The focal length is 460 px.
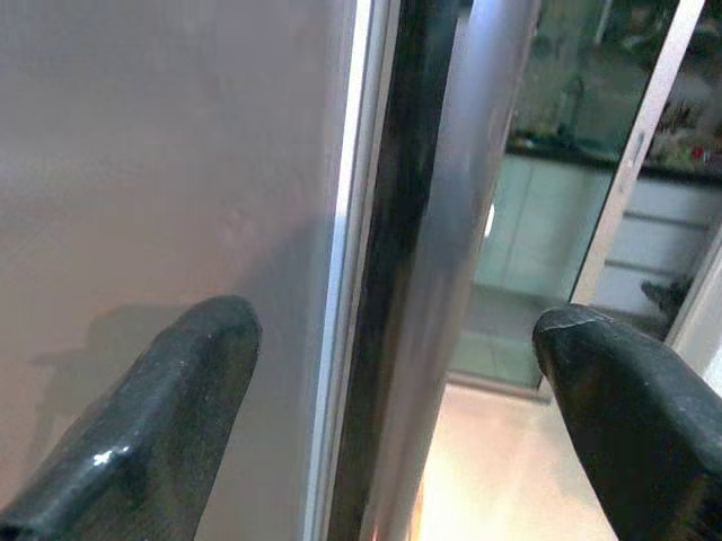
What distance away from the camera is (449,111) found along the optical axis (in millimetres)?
99

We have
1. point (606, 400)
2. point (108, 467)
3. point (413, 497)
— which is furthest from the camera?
point (413, 497)

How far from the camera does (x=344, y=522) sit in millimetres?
171

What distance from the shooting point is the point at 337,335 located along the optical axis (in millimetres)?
132

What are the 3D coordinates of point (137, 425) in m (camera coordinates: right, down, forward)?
(-0.029, 0.020, 0.059)

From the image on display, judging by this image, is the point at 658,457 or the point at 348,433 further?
the point at 348,433

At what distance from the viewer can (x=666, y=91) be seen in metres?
1.07

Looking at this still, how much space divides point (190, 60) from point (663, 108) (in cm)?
129.7

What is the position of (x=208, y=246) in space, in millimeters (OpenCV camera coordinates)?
(-42, -7, 124)

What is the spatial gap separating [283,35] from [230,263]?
2.32 inches

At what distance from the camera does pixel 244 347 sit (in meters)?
0.09

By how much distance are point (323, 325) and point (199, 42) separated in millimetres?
77

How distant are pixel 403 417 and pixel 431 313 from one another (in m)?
0.04

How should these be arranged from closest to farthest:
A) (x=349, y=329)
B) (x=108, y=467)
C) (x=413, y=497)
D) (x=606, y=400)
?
(x=108, y=467) → (x=606, y=400) → (x=349, y=329) → (x=413, y=497)

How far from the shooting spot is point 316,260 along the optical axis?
0.12 m

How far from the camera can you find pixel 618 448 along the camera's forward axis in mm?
74

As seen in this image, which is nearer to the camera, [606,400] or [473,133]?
[606,400]

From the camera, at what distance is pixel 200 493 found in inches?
2.84

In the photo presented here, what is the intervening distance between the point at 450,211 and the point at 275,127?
46 millimetres

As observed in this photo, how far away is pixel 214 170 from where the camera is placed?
113mm

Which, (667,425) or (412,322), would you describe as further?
(412,322)

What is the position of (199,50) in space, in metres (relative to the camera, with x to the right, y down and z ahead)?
(-0.036, -0.048, 0.100)
